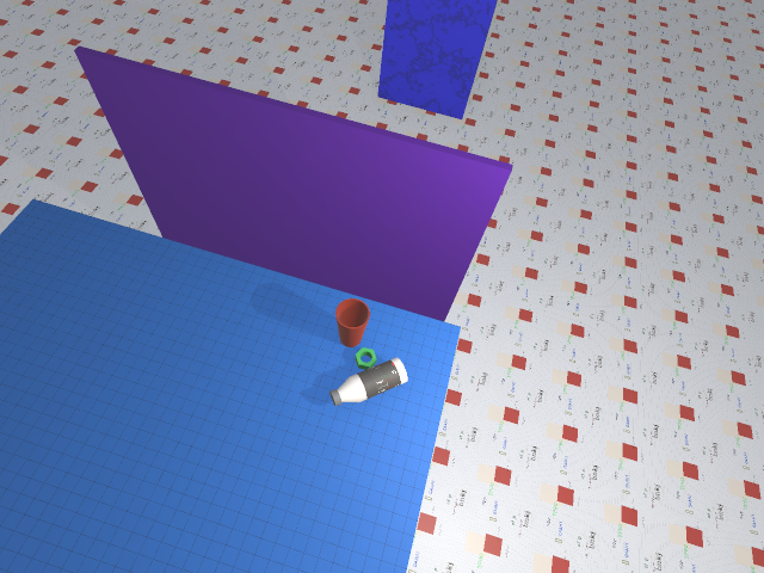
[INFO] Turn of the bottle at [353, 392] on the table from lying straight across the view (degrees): 26
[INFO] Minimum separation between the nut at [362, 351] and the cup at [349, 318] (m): 0.015
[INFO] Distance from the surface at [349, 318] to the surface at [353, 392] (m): 0.161
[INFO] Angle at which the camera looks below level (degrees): 58
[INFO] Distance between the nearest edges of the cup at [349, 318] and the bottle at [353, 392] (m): 0.064
